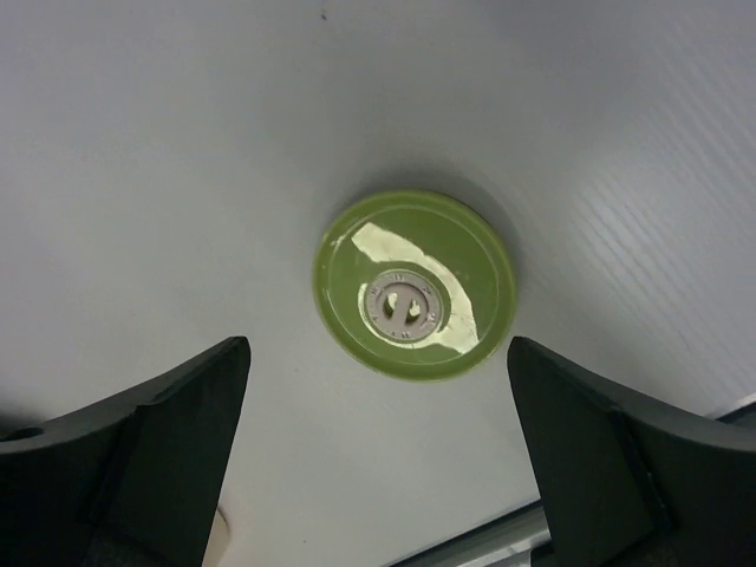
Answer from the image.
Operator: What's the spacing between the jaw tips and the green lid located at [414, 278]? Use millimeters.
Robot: 114 millimeters.
